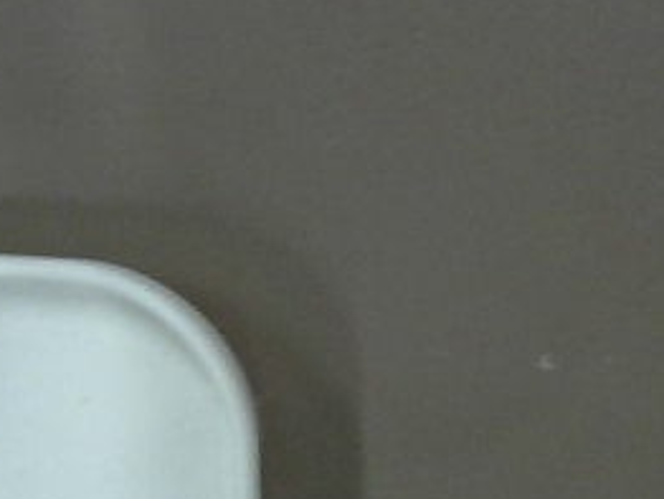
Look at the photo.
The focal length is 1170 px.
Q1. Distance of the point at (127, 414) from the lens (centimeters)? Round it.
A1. 23 centimeters

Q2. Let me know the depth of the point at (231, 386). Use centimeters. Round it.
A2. 21 centimeters

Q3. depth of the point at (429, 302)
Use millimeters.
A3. 211 millimeters

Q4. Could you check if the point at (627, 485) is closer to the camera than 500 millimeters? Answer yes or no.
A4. Yes

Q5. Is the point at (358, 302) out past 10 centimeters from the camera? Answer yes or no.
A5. Yes

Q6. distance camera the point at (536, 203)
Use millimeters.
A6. 202 millimeters

